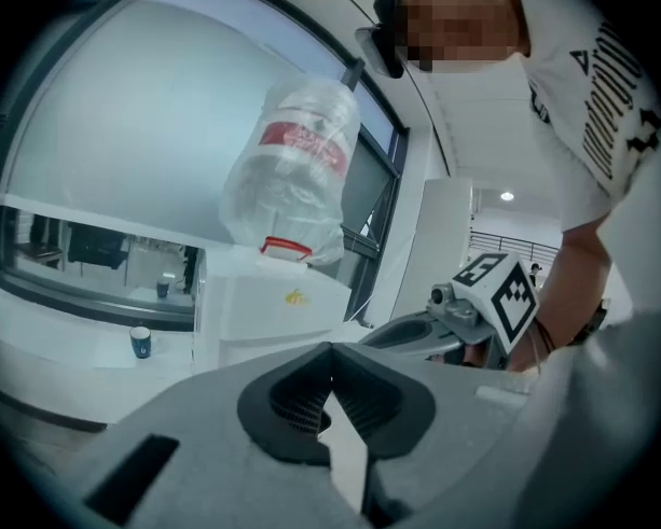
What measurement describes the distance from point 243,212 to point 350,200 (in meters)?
1.14

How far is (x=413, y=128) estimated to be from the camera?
57.29 inches

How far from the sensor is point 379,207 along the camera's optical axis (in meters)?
1.54

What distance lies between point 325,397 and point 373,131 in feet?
6.07

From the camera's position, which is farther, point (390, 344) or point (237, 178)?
point (237, 178)

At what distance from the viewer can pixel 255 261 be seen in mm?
280

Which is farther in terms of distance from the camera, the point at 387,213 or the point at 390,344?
the point at 387,213

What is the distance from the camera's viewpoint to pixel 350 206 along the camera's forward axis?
1309 millimetres

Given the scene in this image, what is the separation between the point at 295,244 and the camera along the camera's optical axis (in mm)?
324

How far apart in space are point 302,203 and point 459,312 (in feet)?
0.97

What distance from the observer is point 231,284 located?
0.653 ft

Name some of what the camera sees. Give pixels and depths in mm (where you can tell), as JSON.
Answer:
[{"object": "water dispenser", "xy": [275, 305]}, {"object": "upturned bottle", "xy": [291, 173], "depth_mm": 275}, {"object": "small blue cup", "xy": [142, 342]}, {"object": "white tabletop", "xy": [82, 353]}]

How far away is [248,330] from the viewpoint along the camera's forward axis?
227 mm

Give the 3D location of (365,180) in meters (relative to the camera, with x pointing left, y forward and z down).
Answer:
(-0.298, 1.295, -0.727)

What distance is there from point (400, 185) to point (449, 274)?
983 mm

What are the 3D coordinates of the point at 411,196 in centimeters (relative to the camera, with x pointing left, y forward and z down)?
(-76.9, 139.0, -64.7)

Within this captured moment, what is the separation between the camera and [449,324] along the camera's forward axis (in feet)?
0.44

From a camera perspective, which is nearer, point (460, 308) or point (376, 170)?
point (460, 308)
